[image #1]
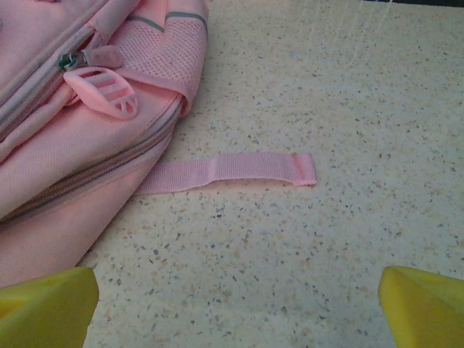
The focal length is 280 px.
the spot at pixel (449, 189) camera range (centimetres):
19.6
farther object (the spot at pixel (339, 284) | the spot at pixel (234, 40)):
spot at pixel (234, 40)
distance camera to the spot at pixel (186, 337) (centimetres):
13.9
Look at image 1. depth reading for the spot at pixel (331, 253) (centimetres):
16.6
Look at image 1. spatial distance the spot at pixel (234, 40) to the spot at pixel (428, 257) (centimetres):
26.5
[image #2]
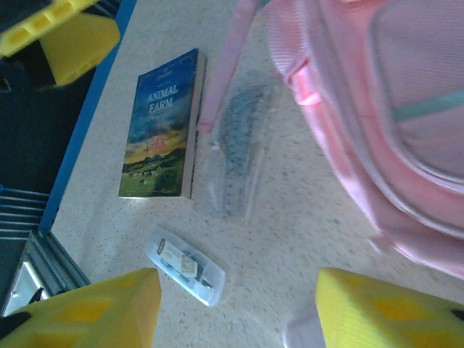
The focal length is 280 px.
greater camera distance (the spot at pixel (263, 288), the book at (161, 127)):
book at (161, 127)
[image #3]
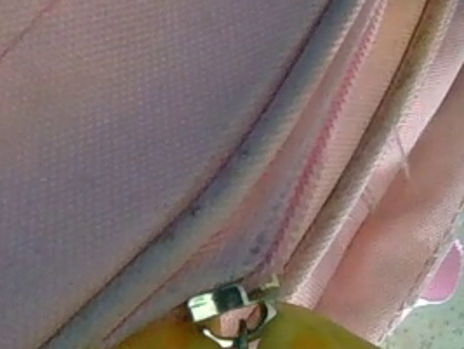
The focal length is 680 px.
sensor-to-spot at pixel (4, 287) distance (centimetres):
7.1
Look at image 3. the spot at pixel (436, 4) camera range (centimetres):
11.7
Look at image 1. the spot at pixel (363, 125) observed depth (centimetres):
23.2
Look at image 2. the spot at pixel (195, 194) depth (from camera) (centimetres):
36.8
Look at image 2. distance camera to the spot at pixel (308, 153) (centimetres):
28.8
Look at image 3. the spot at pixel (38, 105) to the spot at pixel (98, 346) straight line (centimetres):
2.7
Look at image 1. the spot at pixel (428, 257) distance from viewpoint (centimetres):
16.6
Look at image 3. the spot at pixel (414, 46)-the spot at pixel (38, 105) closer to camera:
spot at pixel (38, 105)
